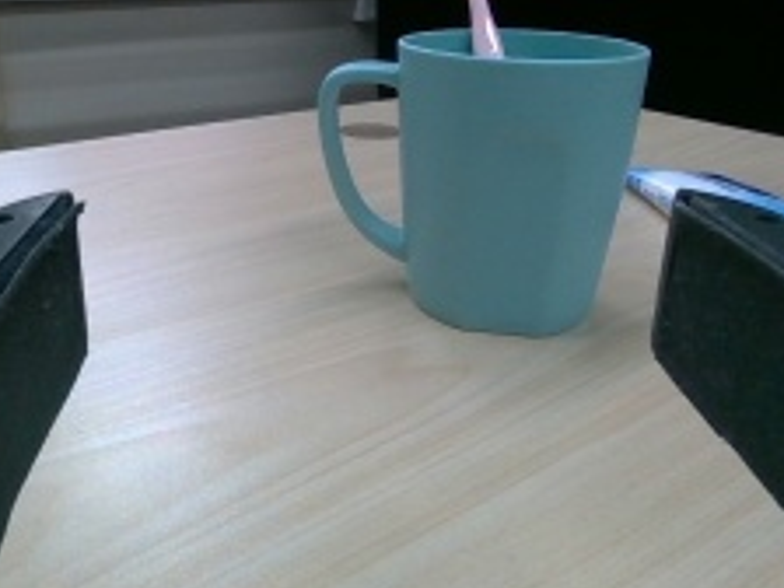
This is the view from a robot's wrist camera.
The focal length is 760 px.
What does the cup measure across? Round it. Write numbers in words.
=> Eleven centimetres
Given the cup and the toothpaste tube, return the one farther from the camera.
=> The toothpaste tube
